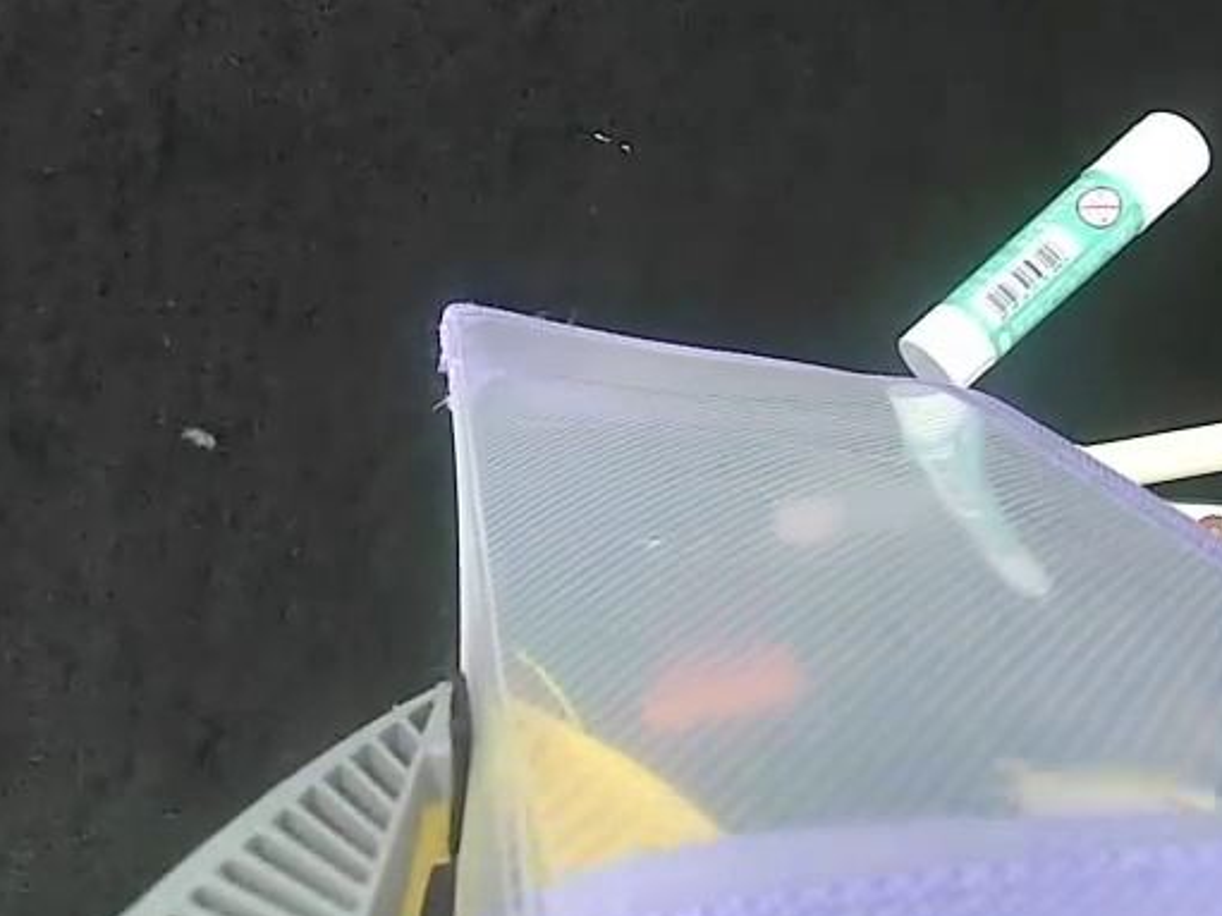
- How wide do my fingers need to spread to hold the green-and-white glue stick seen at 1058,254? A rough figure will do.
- Approximately 0.02 metres.
